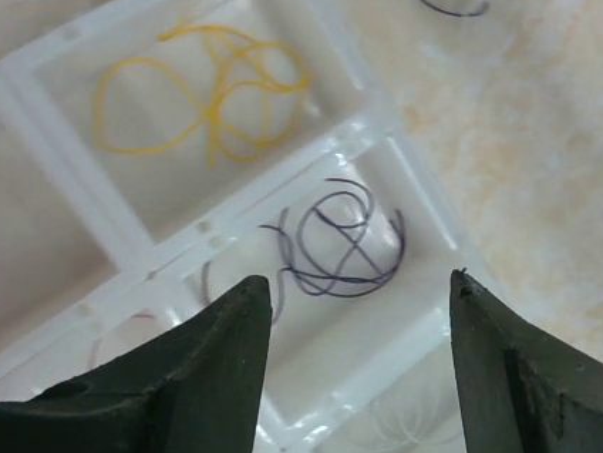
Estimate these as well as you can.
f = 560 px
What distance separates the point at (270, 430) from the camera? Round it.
12 in.
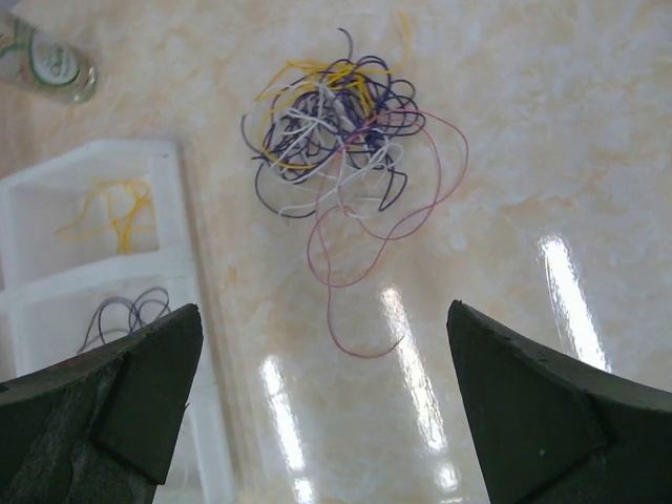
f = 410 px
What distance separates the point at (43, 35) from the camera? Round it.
16 in.
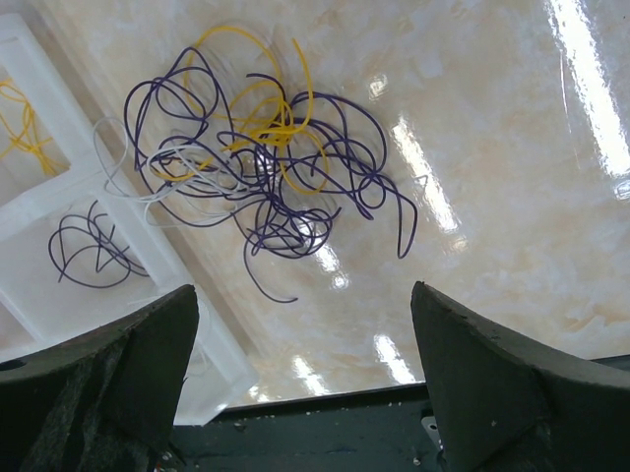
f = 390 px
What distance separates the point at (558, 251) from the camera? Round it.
10 in.
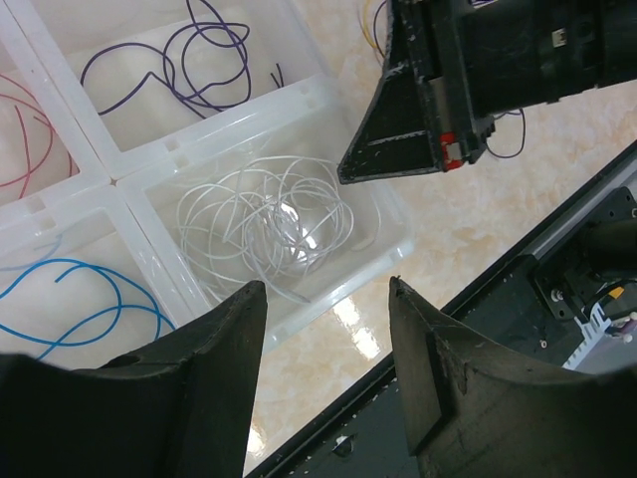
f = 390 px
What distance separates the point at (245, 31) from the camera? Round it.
12 in.
